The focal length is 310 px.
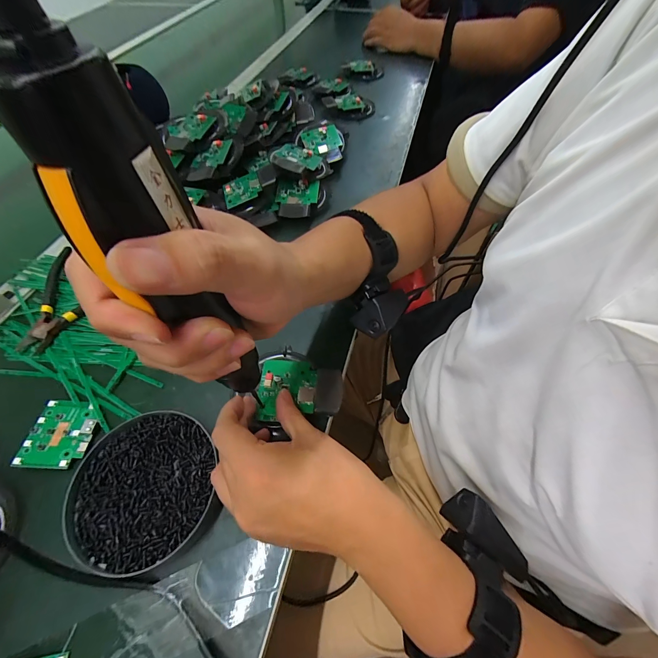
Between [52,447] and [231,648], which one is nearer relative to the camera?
[231,648]

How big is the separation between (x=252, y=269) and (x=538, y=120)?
0.246 m

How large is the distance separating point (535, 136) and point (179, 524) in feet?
1.291

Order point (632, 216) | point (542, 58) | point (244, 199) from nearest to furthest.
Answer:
point (632, 216) < point (244, 199) < point (542, 58)

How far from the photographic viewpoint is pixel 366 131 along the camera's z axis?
0.576 metres

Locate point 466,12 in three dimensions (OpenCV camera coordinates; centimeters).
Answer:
(41.1, -94.4, 91.4)

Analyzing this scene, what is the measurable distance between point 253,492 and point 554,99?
12.98 inches

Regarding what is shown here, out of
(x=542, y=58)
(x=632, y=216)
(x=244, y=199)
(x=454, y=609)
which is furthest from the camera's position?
(x=542, y=58)

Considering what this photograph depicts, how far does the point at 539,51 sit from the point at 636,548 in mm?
1040

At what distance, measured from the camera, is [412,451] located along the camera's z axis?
40.3 centimetres

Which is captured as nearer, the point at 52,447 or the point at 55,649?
the point at 55,649

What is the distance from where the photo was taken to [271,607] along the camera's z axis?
214 millimetres

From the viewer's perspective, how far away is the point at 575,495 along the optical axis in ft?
0.627

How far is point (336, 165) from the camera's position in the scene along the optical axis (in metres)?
0.485

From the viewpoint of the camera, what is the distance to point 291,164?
43.0cm

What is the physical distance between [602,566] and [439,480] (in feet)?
0.525

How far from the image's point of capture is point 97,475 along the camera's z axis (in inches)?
9.67

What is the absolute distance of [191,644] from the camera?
20.2 cm

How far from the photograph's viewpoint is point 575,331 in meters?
0.194

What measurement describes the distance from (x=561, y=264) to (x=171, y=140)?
0.518 m

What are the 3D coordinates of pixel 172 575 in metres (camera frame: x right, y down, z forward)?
(-0.114, 0.178, 0.222)

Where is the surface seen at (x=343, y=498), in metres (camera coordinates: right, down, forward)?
(0.009, 0.104, 0.188)

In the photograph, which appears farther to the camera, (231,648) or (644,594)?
(231,648)
